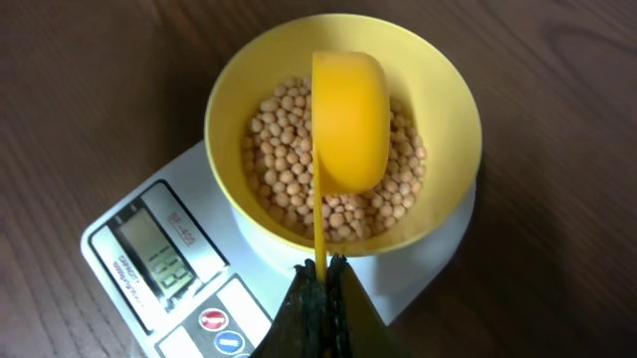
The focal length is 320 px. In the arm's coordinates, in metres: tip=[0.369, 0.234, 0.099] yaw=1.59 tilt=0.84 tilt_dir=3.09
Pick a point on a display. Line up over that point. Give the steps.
Display: at (171, 274)
Spot straight below the gripper: (302, 306)
Offset right in the picture: about -0.074 m
Offset up in the picture: about 0.015 m
Picture right, in the arm's axes = (cos(yaw), sin(yaw)) = (cos(1.59), sin(1.59)) = (-0.019, 1.000)
Picture up, in the arm's axes = (-sin(yaw), cos(yaw)) = (-1.000, -0.019)
Move = offset right * picture right + offset up * picture up = -0.074 * (-0.019, 1.000) + 0.015 * (-1.000, -0.019) = (-0.014, -0.074) m
Goal = tip + move = (0.369, 0.234) + (-0.014, -0.074) = (0.355, 0.160) m
Length of the move = sqrt((-0.014)^2 + (-0.074)^2) = 0.075 m
Lined up before moving (within 0.02 m)? 0.075 >= 0.02, so no
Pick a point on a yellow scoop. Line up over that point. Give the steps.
Yellow scoop: at (350, 95)
Spot straight below the gripper: (302, 306)
Offset right in the picture: about 0.012 m
Offset up in the picture: about 0.070 m
Picture right, in the arm's axes = (cos(yaw), sin(yaw)) = (cos(1.59), sin(1.59)) = (-0.019, 1.000)
Picture up, in the arm's axes = (-sin(yaw), cos(yaw)) = (-1.000, -0.019)
Move = offset right * picture right + offset up * picture up = 0.012 * (-0.019, 1.000) + 0.070 * (-1.000, -0.019) = (-0.070, 0.011) m
Goal = tip + move = (0.369, 0.234) + (-0.070, 0.011) = (0.299, 0.245) m
Length of the move = sqrt((-0.070)^2 + 0.011^2) = 0.071 m
Lined up before moving (within 0.02 m)? 0.071 >= 0.02, so no
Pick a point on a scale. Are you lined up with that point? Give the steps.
Scale: at (195, 276)
Spot straight below the gripper: (302, 306)
Offset right in the picture: about -0.060 m
Offset up in the picture: about 0.014 m
Picture right, in the arm's axes = (cos(yaw), sin(yaw)) = (cos(1.59), sin(1.59)) = (-0.019, 1.000)
Picture up, in the arm's axes = (-sin(yaw), cos(yaw)) = (-1.000, -0.019)
Move = offset right * picture right + offset up * picture up = -0.060 * (-0.019, 1.000) + 0.014 * (-1.000, -0.019) = (-0.013, -0.060) m
Goal = tip + move = (0.369, 0.234) + (-0.013, -0.060) = (0.356, 0.174) m
Length of the move = sqrt((-0.013)^2 + (-0.060)^2) = 0.061 m
Lined up (within 0.02 m)? 0.061 >= 0.02, so no
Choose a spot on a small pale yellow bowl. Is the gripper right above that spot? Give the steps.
Small pale yellow bowl: at (425, 83)
Spot straight below the gripper: (302, 306)
Offset right in the picture: about 0.055 m
Offset up in the picture: about 0.099 m
Picture right, in the arm's axes = (cos(yaw), sin(yaw)) = (cos(1.59), sin(1.59)) = (-0.019, 1.000)
Picture up, in the arm's axes = (-sin(yaw), cos(yaw)) = (-1.000, -0.019)
Move = offset right * picture right + offset up * picture up = 0.055 * (-0.019, 1.000) + 0.099 * (-1.000, -0.019) = (-0.100, 0.053) m
Goal = tip + move = (0.369, 0.234) + (-0.100, 0.053) = (0.269, 0.287) m
Length of the move = sqrt((-0.100)^2 + 0.053^2) = 0.113 m
Lined up (within 0.02 m)? 0.113 >= 0.02, so no
